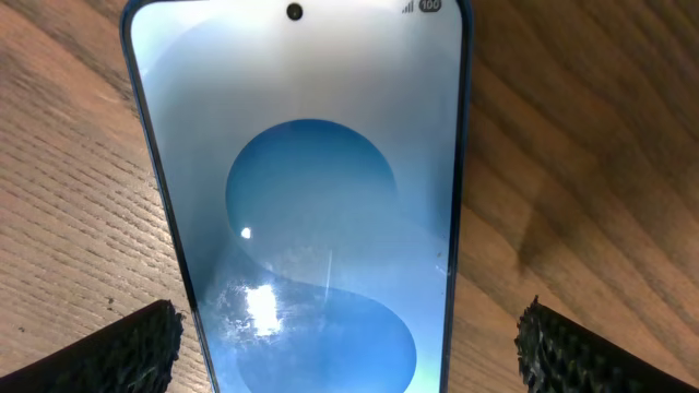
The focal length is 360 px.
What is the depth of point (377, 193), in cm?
8.7
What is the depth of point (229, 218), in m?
0.089
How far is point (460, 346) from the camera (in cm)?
12.0
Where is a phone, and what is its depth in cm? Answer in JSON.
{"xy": [301, 96], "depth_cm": 7.9}
